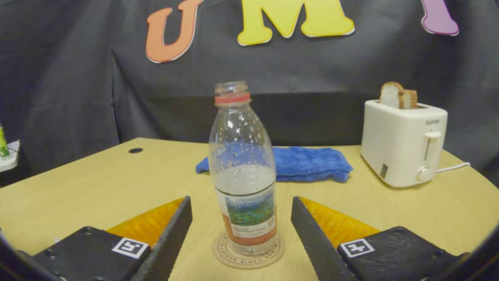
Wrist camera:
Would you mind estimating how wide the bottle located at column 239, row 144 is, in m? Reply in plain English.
Roughly 0.056 m.
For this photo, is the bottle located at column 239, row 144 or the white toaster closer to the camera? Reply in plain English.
The bottle is closer to the camera.
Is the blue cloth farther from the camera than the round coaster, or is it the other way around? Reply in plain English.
That's the blue cloth.
